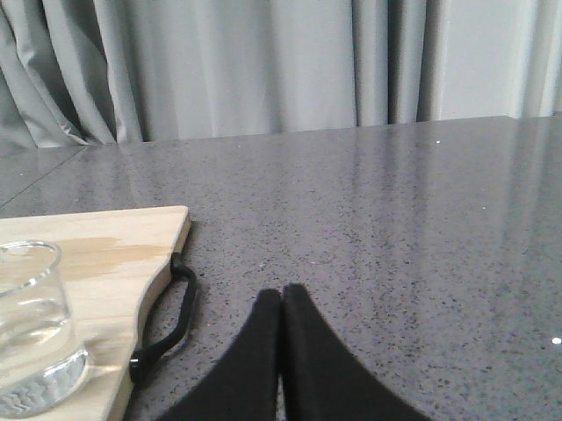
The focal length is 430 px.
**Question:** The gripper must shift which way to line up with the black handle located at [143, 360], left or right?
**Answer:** Hmm, left.

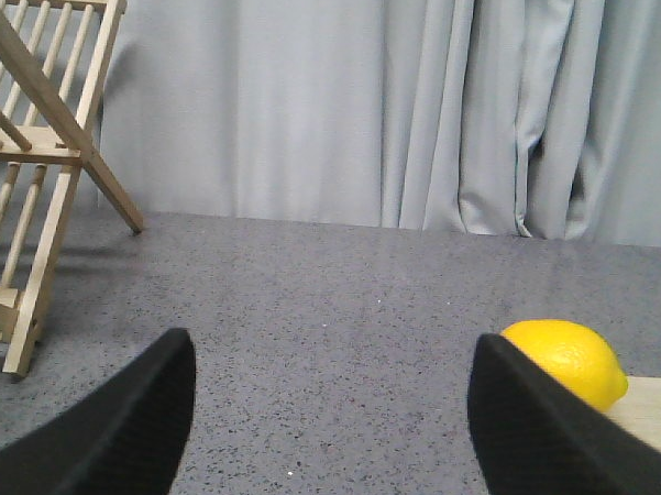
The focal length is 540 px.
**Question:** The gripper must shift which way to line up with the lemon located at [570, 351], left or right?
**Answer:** Hmm, right.

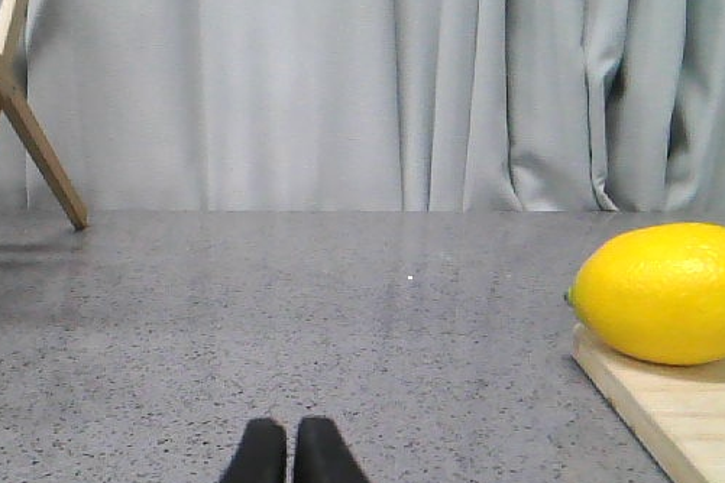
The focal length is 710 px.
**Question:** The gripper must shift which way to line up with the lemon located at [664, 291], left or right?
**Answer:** Hmm, right.

